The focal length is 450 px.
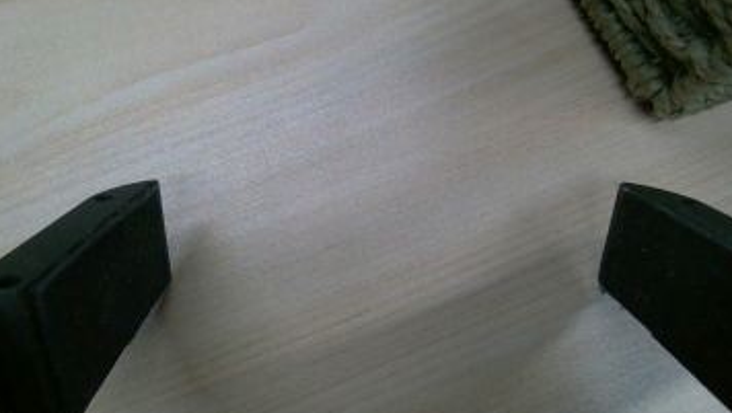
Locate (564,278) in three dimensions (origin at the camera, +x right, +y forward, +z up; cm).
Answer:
(4.8, 10.9, -1.7)

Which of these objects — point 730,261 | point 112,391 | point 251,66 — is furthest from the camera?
point 251,66

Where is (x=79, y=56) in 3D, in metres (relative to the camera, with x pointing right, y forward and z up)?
(-0.077, 0.115, 0.040)

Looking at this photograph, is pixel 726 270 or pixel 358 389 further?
pixel 358 389

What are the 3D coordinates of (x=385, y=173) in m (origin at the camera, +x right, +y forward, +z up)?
(0.005, 0.113, 0.008)

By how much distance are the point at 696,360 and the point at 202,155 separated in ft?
0.35

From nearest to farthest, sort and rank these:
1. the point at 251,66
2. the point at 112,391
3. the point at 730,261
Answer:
the point at 730,261 < the point at 112,391 < the point at 251,66

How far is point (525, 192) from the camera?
114mm

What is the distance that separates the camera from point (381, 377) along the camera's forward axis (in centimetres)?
10.1

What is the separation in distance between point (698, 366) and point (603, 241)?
0.137ft

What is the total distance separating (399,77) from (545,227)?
0.05 m

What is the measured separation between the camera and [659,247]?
0.08 meters

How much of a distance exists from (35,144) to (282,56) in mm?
66

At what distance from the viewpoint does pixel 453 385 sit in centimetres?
10.1

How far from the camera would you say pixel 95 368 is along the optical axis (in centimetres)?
6.4

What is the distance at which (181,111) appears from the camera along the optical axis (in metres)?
0.11

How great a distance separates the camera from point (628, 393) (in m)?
0.10

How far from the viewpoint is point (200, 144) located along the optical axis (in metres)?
0.11

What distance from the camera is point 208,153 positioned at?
0.364 feet

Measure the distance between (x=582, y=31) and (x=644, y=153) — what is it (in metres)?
0.04

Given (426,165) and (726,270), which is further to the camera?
(426,165)

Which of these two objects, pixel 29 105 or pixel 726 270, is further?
pixel 29 105
